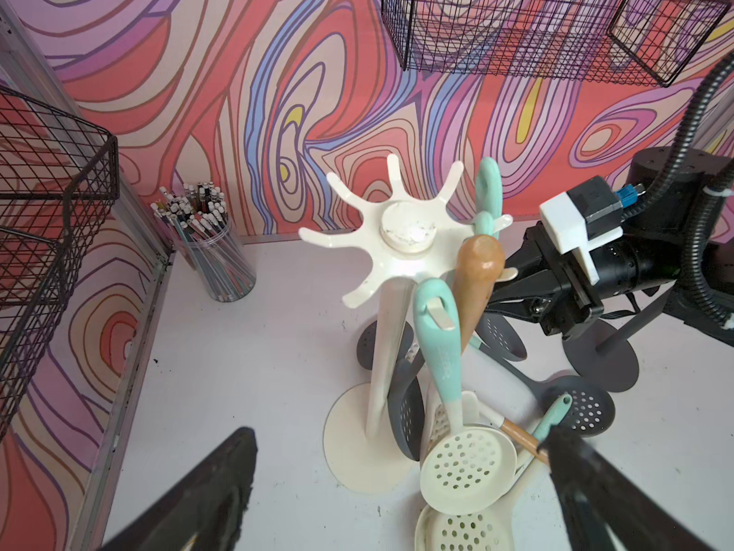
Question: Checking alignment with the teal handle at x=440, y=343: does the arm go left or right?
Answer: Right.

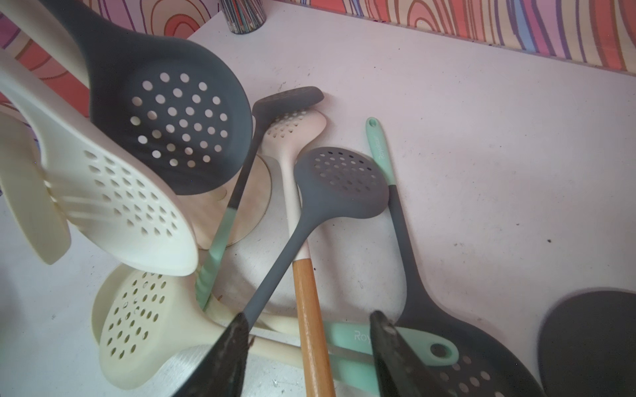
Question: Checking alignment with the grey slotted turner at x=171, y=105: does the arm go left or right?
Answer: Left.

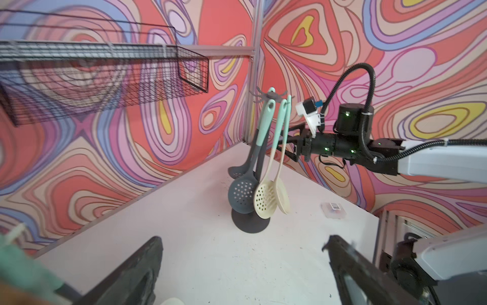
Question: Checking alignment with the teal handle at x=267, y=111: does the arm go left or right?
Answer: Right.

